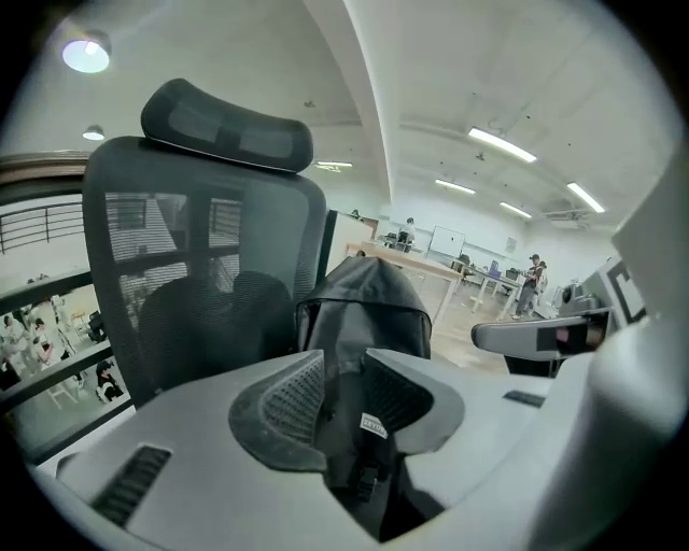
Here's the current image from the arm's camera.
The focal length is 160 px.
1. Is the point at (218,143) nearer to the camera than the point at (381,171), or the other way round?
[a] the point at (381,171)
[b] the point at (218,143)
[b]
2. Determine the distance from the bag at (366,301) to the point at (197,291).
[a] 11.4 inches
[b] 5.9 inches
[a]
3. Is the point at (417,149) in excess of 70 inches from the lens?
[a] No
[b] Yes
[b]
